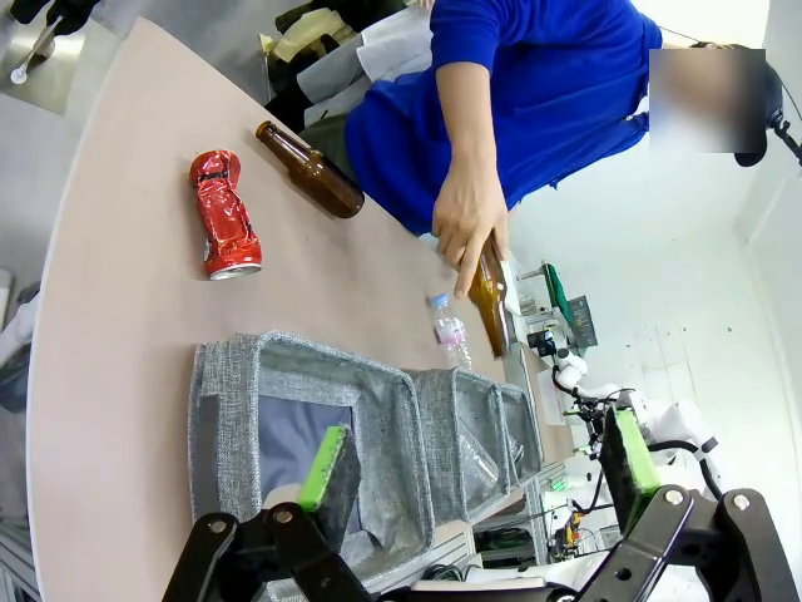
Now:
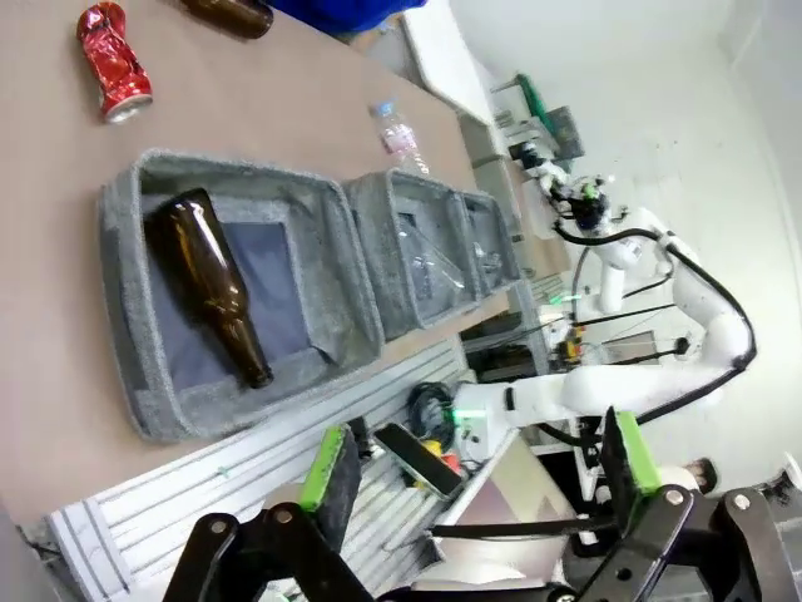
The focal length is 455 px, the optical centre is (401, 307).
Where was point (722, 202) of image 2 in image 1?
[727, 387]
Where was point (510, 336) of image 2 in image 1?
[512, 520]
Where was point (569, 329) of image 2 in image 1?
[570, 515]
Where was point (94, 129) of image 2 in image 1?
[195, 283]
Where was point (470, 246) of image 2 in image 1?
[506, 440]
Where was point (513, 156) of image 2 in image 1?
[530, 343]
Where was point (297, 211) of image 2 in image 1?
[365, 397]
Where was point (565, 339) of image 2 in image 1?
[566, 525]
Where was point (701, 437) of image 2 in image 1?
out of view
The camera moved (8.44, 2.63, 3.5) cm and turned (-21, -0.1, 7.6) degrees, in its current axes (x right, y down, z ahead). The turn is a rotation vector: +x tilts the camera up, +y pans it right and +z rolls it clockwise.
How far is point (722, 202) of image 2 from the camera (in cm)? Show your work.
Match in image 1: (727, 387)
Lens distortion: too large to triangulate
Depth by eye ≈ 288.7 cm
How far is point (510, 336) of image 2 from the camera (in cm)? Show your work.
Match in image 1: (512, 520)
Lens distortion: too large to triangulate
Depth by eye ≈ 212.3 cm
